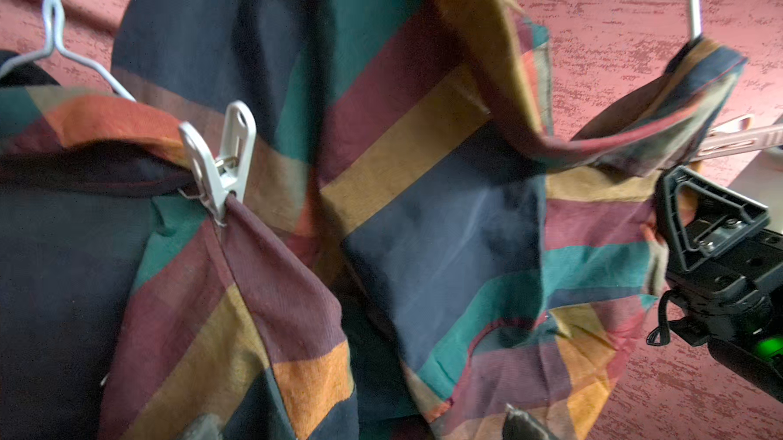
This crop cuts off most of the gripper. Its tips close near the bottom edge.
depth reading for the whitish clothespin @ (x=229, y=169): 12.5 centimeters.
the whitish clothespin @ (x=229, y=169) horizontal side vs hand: Left.
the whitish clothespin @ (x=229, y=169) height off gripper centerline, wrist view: Up: 6.3 centimeters.
